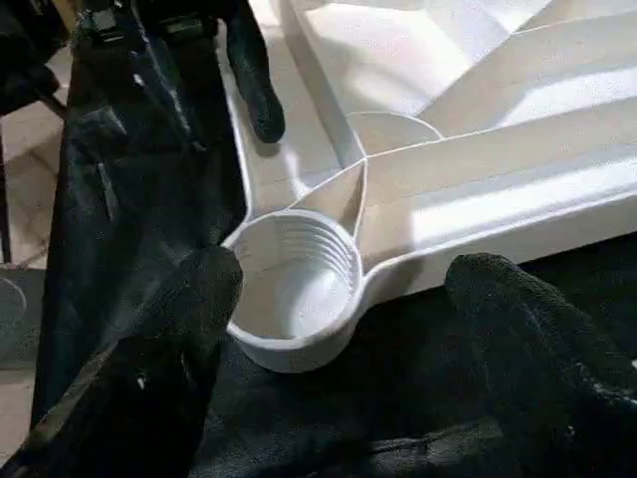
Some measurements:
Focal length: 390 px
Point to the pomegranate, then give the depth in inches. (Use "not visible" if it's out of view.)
not visible
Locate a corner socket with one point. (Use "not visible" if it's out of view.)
column 295, row 274
